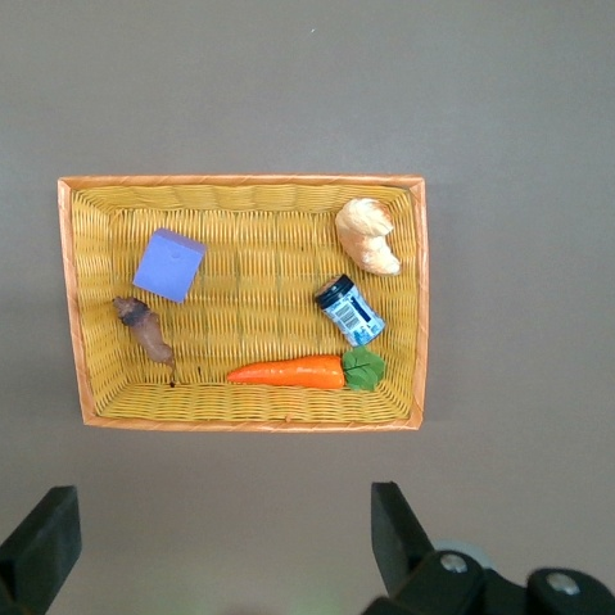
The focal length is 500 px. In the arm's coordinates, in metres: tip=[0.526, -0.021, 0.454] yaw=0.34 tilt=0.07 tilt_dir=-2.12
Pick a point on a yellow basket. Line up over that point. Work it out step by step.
Yellow basket: at (249, 311)
Going straight down, the gripper lands at: (267, 300)
Offset right in the image: about -0.022 m
Offset up in the image: about -0.014 m
Image right, in the arm's axes = (cos(yaw), sin(yaw)) = (cos(0.34), sin(0.34)) = (0.943, 0.333)
Image up, in the arm's axes = (-sin(yaw), cos(yaw)) = (-0.333, 0.943)
Move = offset right * image right + offset up * image up = -0.022 * (0.943, 0.333) + (-0.014) * (-0.333, 0.943) = (-0.016, -0.021) m
Goal = tip + move = (0.526, -0.021) + (-0.016, -0.021) = (0.510, -0.042) m
Distance to move = sqrt((-0.016)^2 + (-0.021)^2) = 0.026 m
Lined up already (within 0.02 m)? 0.026 >= 0.02, so no
